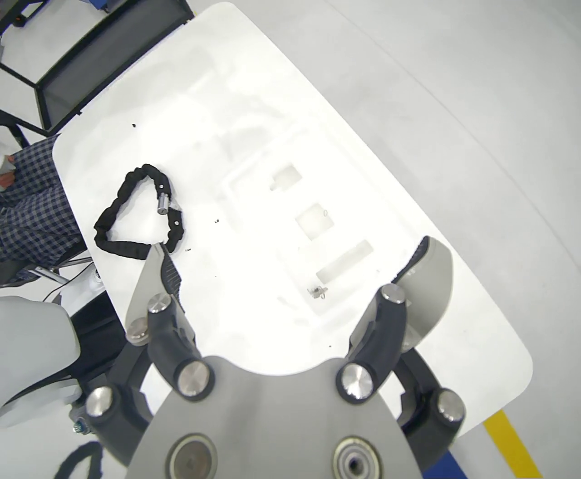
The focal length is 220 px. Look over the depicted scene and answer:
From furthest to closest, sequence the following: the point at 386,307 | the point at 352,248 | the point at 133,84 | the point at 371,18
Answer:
the point at 371,18 > the point at 133,84 > the point at 352,248 > the point at 386,307

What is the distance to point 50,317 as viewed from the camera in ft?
1.369

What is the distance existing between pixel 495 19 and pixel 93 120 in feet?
6.117

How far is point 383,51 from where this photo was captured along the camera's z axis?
1054 millimetres

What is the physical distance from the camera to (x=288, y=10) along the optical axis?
3.893 ft

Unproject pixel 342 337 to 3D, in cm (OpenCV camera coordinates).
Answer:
(10.1, 18.4, 36.1)

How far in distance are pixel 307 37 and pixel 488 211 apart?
1264 mm

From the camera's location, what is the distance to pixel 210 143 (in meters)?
0.447

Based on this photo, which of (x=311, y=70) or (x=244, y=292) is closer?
(x=244, y=292)

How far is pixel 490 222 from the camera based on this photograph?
2.822 feet

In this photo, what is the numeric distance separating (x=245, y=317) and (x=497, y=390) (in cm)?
43.8

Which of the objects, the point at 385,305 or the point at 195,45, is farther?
the point at 195,45

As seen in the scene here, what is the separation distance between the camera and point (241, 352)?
1.278 ft

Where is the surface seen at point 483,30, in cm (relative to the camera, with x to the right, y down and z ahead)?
(104.0, -103.0, 96.1)

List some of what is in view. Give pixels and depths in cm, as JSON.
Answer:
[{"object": "silver cylinder", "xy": [162, 203], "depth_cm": 41.0}]

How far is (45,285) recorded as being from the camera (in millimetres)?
820

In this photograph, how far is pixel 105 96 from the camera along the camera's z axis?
20.26 inches

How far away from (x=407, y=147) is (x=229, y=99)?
34.32 inches
